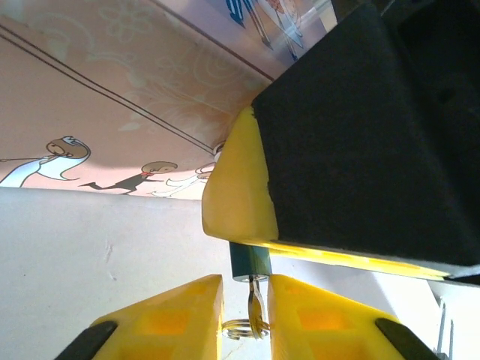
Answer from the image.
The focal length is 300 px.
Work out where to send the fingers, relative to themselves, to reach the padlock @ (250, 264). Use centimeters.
Right by 0.2 cm, then up by 1.2 cm, then back by 0.2 cm
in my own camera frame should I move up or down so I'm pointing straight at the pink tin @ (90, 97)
Up
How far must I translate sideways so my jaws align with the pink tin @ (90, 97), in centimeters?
Left by 3.7 cm
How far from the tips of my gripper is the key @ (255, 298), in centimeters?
0.5 cm
